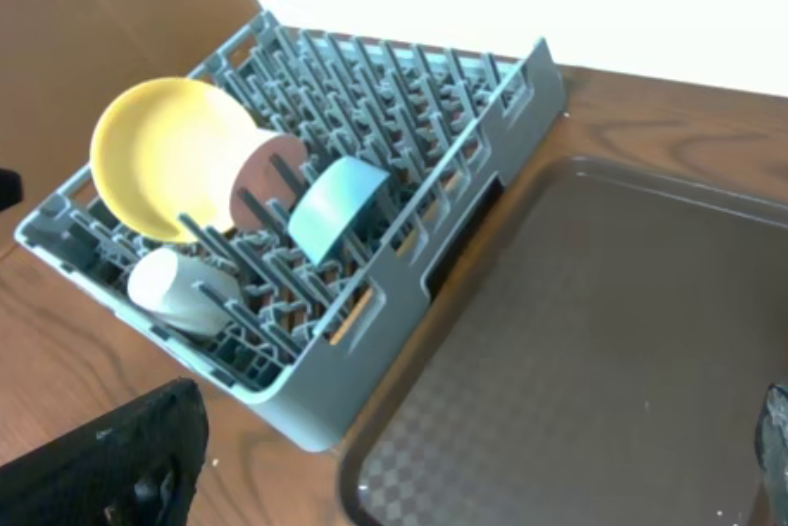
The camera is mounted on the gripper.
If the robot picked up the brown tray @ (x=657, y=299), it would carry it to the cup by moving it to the left in the frame.
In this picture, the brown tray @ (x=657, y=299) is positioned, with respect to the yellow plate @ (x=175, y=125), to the right.
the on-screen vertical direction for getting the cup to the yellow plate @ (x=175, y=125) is up
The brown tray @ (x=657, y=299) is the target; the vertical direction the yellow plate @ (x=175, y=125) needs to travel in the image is down.
